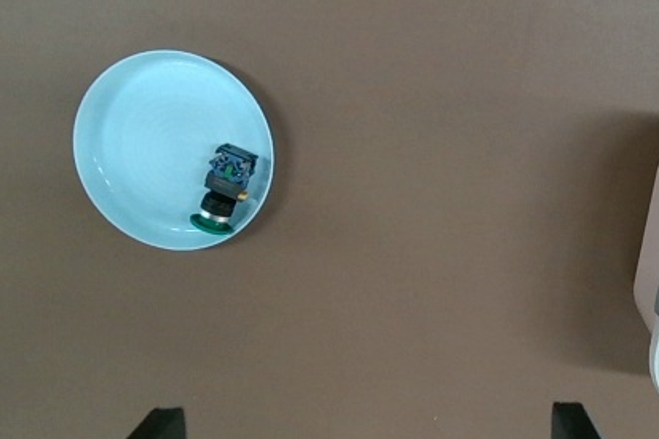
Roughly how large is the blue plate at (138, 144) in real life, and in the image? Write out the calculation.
Physical size ≈ 18.0 cm
Opposite edges: (74, 150), (273, 150)
Size in pixels = 273 - 74 = 199 px
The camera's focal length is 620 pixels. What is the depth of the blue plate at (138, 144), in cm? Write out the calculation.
Depth = focal length × physical size / size in pixels = 620 × 18.0 / 199 = 56.1 cm
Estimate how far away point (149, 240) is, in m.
0.569
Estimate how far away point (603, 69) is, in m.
0.546
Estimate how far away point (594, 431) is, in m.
0.132
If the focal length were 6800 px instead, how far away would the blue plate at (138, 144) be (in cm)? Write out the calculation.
Depth = focal length × physical size / size in pixels = 6800 × 18.0 / 199 = 615.1 cm
